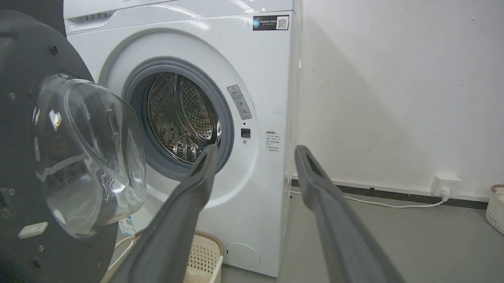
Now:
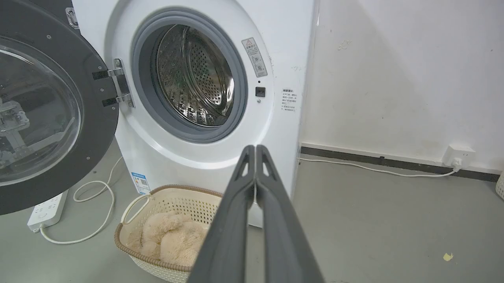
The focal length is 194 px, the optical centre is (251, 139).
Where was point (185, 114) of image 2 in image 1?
[174, 150]
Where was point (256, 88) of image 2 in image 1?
[242, 129]
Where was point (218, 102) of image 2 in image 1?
[208, 137]
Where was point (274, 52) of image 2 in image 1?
[256, 98]
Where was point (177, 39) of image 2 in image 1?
[170, 79]
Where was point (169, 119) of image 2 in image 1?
[157, 157]
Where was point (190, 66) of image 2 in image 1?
[181, 104]
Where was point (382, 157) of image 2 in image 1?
[372, 188]
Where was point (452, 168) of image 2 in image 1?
[441, 197]
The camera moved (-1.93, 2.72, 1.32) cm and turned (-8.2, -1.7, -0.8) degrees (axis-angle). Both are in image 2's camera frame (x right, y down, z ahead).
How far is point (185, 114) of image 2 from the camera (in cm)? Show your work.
In image 1: (174, 150)
Lens distortion: small
Without the rotation = (174, 150) rotated by (8.2, 1.7, 0.8) degrees = (180, 121)
Disparity in y = 121 − 114 = 7 px, too small to triangulate
Depth by eye ≈ 69.9 cm
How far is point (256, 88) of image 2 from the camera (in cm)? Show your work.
In image 1: (242, 129)
Lens distortion: small
Without the rotation = (242, 129) rotated by (8.2, 1.7, 0.8) degrees = (248, 101)
Disparity in y = 101 − 88 = 13 px
Pixels from centre = 101 − 139 = -38 px
Depth = (focal length × move down − pixels from centre × move ahead) ÷ disparity = (194 × 2.72 − (-38) × 1.32) ÷ 13 = (527.68 − (-50.16)) ÷ 13 = 577.84 ÷ 13 = 44.4 cm
